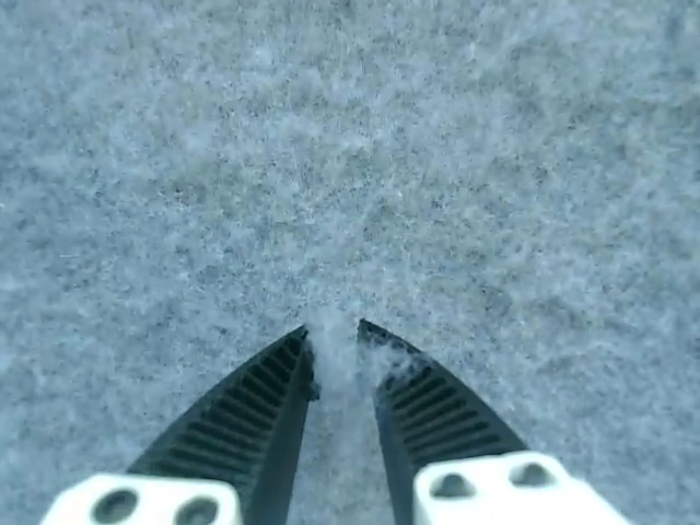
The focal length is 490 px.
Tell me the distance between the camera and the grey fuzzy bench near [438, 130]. 14 centimeters
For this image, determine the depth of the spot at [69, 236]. 14 centimeters
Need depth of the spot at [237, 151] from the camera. 14 centimeters
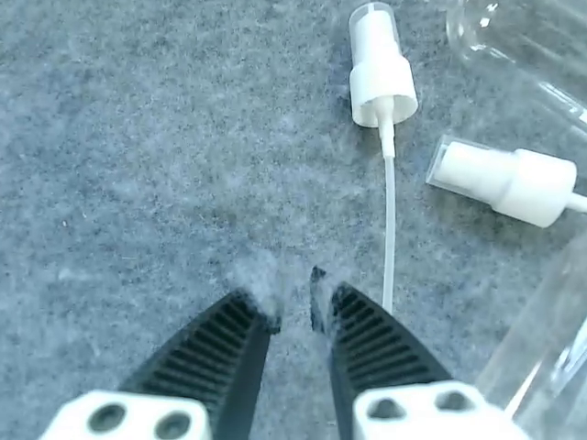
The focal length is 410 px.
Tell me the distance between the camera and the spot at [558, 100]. 16 centimeters
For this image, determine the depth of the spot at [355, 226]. 15 centimeters
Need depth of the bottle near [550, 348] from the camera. 14 centimeters
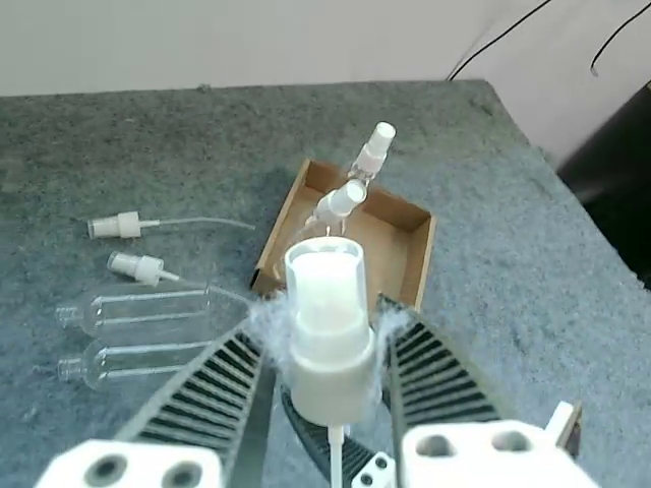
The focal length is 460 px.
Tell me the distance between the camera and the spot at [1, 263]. 38 centimeters
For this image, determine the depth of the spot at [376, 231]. 51 centimeters
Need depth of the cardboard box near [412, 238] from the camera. 52 centimeters
